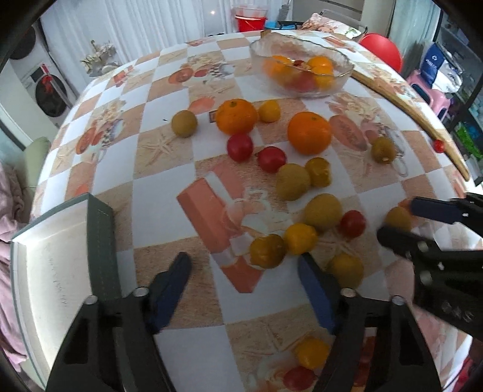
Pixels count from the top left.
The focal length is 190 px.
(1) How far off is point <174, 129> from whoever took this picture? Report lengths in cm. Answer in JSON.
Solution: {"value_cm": 15.4}
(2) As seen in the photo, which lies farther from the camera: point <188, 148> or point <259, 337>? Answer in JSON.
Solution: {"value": "point <188, 148>"}
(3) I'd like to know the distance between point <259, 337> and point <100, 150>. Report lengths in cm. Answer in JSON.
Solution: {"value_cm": 25.8}
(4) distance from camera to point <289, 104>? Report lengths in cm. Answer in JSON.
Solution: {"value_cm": 17.9}
